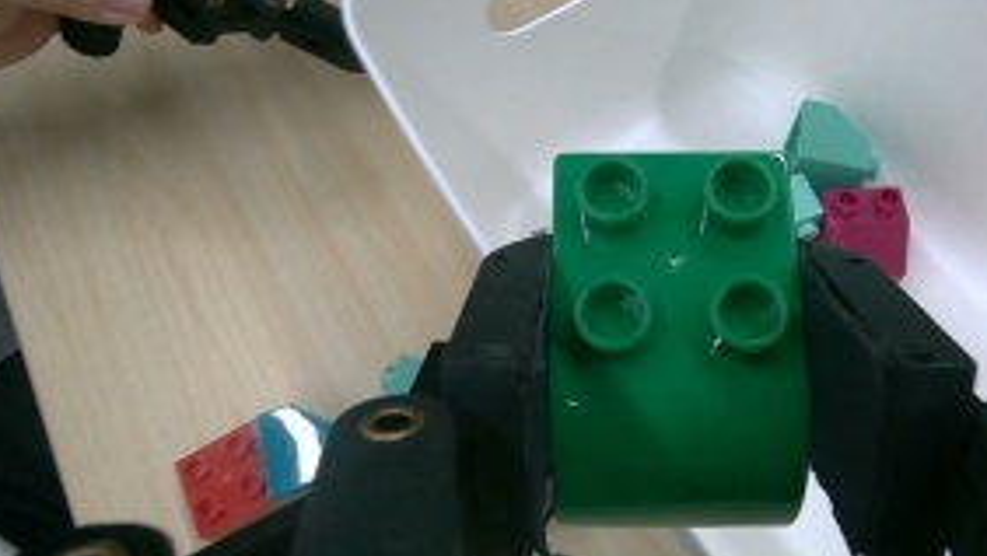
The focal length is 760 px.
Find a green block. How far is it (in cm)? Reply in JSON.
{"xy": [673, 337], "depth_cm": 9.3}
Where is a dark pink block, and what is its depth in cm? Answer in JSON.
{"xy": [866, 229], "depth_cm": 28.7}
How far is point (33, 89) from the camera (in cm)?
38.8
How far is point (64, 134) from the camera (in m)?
0.373
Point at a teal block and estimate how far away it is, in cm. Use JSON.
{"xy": [831, 145], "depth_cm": 30.3}
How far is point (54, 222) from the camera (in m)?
0.349
